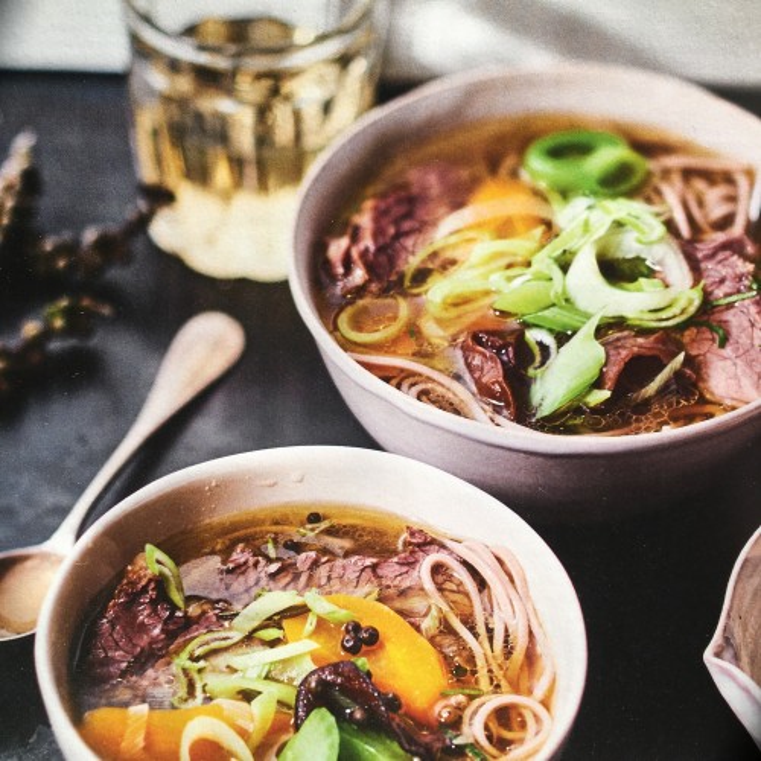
Before I go further, how long is the scallion ring at (373, 320)? Roughly is fine. 0.02 m
Compute the real length of the green vegetable piece at (585, 163). Roughly is fine. 0.04 m
In this picture, how far from the camera is the spoon handle at (166, 401)? Roughly is fine. 0.53 m
How far off is the green vegetable piece at (585, 163) from whoever took this picture? Roughly is fine. 0.55 m
